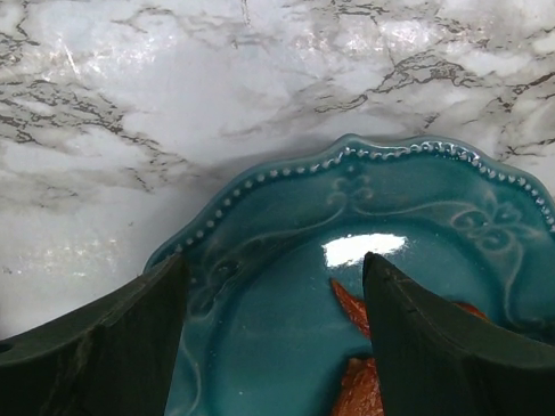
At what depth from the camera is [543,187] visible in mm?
170

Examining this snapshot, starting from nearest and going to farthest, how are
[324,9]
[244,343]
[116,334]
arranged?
[116,334]
[324,9]
[244,343]

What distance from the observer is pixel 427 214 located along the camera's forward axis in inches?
6.85

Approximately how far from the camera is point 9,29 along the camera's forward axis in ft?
0.483

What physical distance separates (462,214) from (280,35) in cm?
9.7

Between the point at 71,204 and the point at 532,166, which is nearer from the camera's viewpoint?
the point at 71,204

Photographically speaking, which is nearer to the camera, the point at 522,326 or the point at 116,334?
the point at 116,334

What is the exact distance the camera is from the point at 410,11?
0.167 metres

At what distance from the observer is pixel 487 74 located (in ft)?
0.585

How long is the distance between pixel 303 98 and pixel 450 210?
72 mm

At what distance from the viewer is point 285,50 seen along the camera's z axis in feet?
0.535

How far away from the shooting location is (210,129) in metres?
0.166

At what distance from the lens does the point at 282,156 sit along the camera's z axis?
174 mm

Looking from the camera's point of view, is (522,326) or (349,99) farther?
(522,326)

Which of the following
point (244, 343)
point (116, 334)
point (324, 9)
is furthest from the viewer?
point (244, 343)

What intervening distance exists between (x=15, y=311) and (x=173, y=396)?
0.069 m

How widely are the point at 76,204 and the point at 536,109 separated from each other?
19.0cm

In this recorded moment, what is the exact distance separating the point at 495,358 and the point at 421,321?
0.078ft

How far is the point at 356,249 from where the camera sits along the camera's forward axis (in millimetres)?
179

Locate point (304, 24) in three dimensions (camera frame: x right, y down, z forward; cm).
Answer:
(1.0, -6.7, 16.2)

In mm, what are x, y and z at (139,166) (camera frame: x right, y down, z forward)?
(-51, -15, 166)

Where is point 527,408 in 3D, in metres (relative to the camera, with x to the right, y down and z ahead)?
(0.027, 0.022, 0.048)

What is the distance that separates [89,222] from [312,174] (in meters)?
0.085
